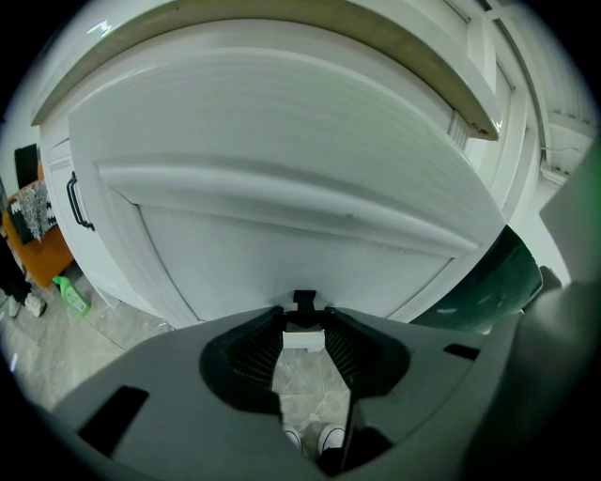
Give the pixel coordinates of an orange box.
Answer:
[42,256]

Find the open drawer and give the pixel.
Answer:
(283, 179)

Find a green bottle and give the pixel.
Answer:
(70,294)

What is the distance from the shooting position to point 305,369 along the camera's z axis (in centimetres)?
39.1

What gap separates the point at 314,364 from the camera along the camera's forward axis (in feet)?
1.336

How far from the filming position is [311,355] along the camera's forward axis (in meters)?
0.425
